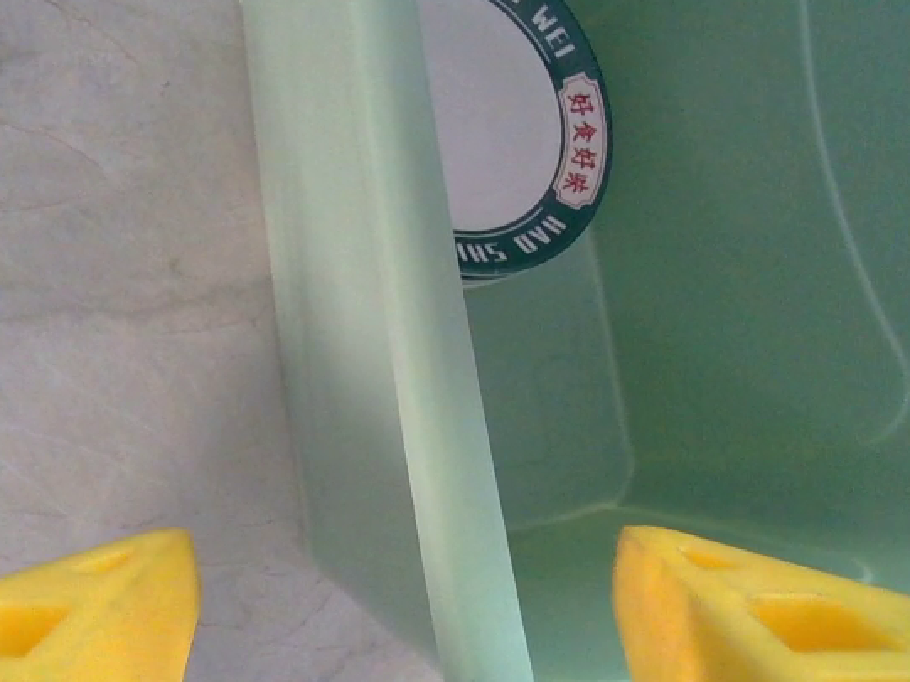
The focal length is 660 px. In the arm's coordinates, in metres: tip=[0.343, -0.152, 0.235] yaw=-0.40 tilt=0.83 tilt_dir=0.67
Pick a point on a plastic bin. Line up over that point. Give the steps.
Plastic bin: pixel (722, 369)
Spot straight below the gripper: (170, 510)
Gap right in the image: about 0.254 m
Gap up in the image: about 0.065 m
Image right, in the arm's axes = (cos(yaw), sin(yaw)) = (cos(-0.40), sin(-0.40)) = (0.921, -0.389)
Image up, in the arm's axes = (-sin(yaw), cos(yaw)) = (0.389, 0.921)
Move = gap right * image right + gap up * image up = 0.254 * (0.921, -0.389) + 0.065 * (0.389, 0.921) = (0.259, -0.039) m
Goal = tip + move = (0.343, -0.152) + (0.259, -0.039) = (0.602, -0.191) m
Distance to move = sqrt(0.259^2 + (-0.039)^2) = 0.262 m
Lined up already (within 0.02 m)? 0.262 >= 0.02, so no
